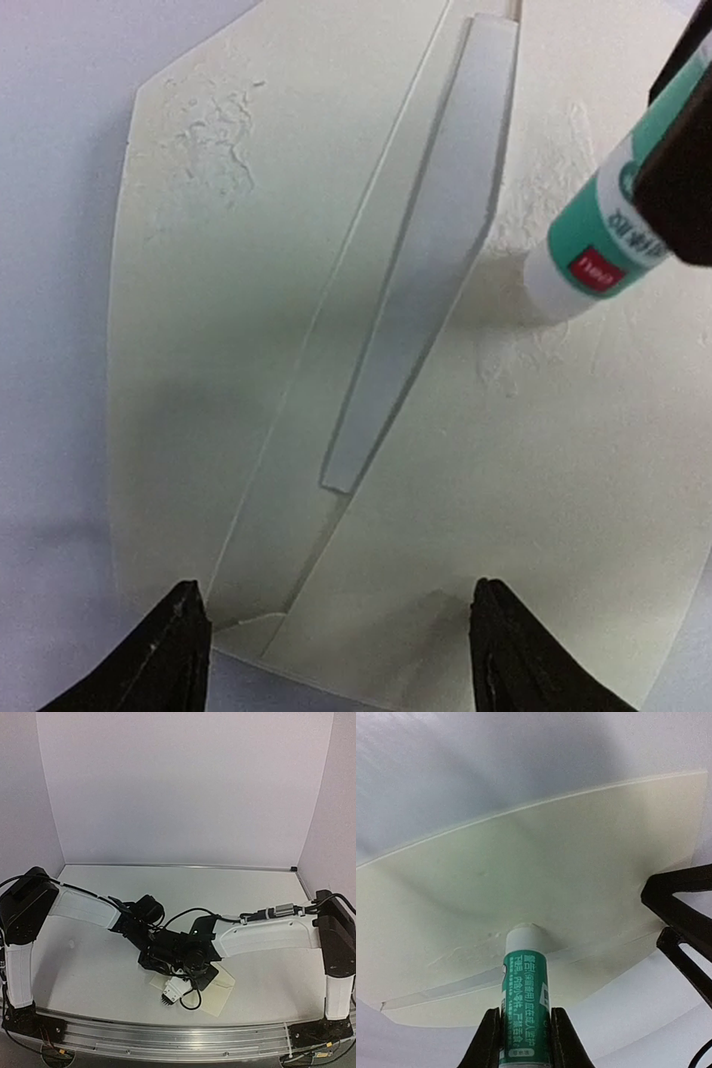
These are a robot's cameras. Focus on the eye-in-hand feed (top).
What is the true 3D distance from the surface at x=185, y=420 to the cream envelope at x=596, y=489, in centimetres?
Somewhere around 8.8 centimetres.
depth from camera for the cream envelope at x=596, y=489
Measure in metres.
About 0.099 metres.
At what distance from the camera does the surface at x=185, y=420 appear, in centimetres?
The depth is 10.0 centimetres.
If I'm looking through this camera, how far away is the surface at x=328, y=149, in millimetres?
Looks like 108 millimetres.
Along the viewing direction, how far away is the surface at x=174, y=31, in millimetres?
I'd say 113 millimetres.
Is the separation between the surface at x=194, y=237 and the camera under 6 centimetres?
Nope
